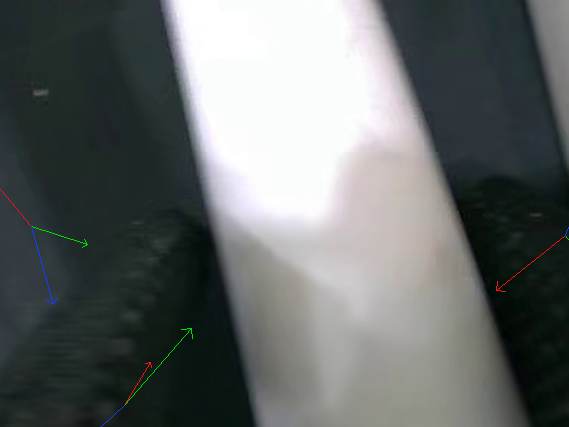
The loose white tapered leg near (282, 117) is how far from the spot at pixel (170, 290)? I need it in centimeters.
3.0
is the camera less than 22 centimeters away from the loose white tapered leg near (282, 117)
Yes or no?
Yes
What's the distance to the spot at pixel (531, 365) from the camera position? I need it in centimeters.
7.2
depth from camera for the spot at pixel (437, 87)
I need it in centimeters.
10.2
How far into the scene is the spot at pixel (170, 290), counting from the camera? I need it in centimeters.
8.0
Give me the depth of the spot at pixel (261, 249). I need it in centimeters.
8.8
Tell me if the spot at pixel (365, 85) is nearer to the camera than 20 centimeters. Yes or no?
Yes
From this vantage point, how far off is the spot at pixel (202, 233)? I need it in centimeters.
9.4
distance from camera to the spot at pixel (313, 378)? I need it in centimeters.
8.1
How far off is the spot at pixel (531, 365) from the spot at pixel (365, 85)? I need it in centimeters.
4.5
